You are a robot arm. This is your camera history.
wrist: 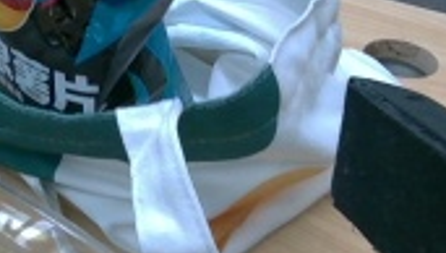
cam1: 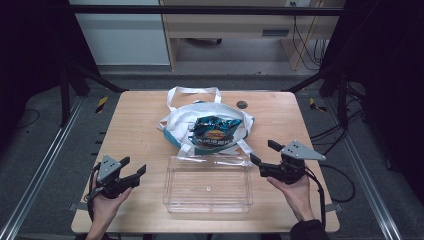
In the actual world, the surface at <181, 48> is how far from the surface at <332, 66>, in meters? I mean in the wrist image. 0.120 m
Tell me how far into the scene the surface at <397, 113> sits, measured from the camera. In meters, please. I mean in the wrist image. 0.092 m
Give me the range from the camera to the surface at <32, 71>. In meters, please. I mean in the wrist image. 0.225 m
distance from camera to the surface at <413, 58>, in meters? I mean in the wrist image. 0.450 m
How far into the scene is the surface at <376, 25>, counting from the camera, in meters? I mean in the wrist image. 0.483 m
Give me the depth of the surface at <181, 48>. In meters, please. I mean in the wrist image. 0.372 m
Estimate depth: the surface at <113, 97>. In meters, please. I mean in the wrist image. 0.238 m
